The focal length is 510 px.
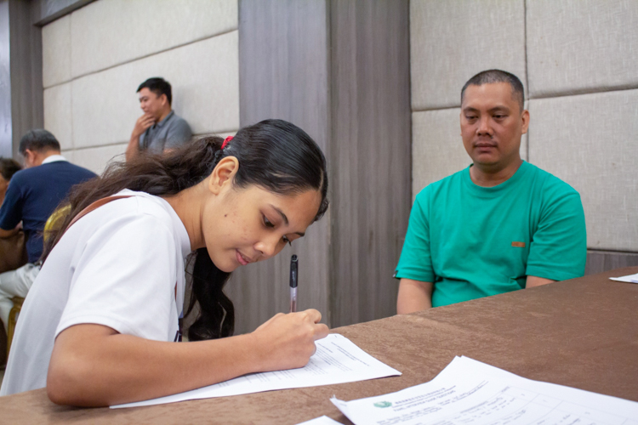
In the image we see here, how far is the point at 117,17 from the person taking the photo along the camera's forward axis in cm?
401

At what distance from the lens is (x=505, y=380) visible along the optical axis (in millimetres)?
634

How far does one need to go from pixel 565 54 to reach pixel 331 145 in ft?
3.24

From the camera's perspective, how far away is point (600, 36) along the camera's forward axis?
6.14ft

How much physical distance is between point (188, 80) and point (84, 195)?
2.55 meters

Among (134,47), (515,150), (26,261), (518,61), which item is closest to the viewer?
(515,150)

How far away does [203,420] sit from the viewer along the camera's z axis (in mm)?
532

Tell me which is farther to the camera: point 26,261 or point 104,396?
point 26,261

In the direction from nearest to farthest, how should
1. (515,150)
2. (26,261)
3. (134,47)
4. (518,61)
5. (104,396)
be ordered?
(104,396), (515,150), (518,61), (26,261), (134,47)

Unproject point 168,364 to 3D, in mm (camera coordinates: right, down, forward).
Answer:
(-181, 182, 607)

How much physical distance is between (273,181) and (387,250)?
1.62m

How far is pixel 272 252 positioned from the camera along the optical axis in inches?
35.8

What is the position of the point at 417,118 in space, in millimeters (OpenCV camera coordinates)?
(475, -455, 2455)

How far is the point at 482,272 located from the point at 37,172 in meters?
2.33

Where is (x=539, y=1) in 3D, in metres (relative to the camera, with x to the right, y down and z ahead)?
(0.89, -0.85, 2.04)

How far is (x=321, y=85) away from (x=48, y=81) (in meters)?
3.80

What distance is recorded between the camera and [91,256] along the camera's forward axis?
0.72 m

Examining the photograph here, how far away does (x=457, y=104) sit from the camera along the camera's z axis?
2.29m

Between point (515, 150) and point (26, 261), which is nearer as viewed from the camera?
point (515, 150)

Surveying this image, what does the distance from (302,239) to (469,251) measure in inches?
36.4

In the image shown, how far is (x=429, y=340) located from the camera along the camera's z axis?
0.82 m

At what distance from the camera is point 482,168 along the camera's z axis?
165 cm

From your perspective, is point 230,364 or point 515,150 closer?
point 230,364
